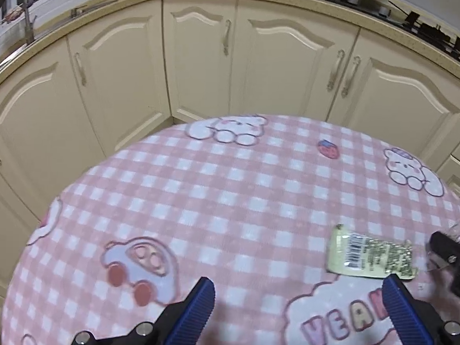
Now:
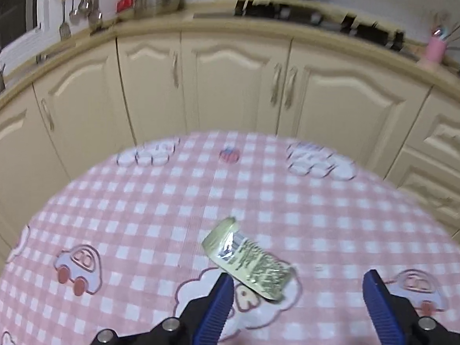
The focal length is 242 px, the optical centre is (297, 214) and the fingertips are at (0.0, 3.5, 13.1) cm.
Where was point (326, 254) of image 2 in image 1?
[427, 274]
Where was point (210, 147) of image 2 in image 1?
[305, 136]
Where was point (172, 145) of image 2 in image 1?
[258, 124]
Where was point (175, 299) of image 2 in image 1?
[283, 318]
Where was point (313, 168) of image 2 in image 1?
[410, 179]
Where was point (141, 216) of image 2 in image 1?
[230, 209]
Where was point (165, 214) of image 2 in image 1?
[262, 212]
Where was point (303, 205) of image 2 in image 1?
[406, 220]
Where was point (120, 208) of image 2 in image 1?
[198, 195]
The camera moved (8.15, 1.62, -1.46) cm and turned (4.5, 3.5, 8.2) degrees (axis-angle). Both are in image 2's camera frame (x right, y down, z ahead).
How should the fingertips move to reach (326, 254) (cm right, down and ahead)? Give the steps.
In image 1: (427, 274)
Lens distortion: too large to triangulate
Depth by eye ≈ 19.5 cm
Right of the camera = (x - centre x) × depth / focal length = (326 - 297) × 19.5 / 242 = 2.3 cm
Down from the camera = (y - centre y) × depth / focal length = (254 - 214) × 19.5 / 242 = 3.2 cm
From the fingertips = (right, down, depth) - fingertips = (2.3, 3.2, 19.5) - (0.0, 3.5, 13.1) = (2.3, -0.3, 6.4) cm
Between the fingers? no
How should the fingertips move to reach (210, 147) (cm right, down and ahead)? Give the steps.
In image 1: (305, 136)
Lens distortion: too large to triangulate
Depth by eye ≈ 25.3 cm
Right of the camera ≈ -9.8 cm
Down from the camera ≈ -7.5 cm
From the fingertips = (right, down, depth) - fingertips = (-9.8, -7.5, 25.3) - (0.0, 3.5, 13.1) = (-9.8, -11.0, 12.2) cm
Between the fingers? no
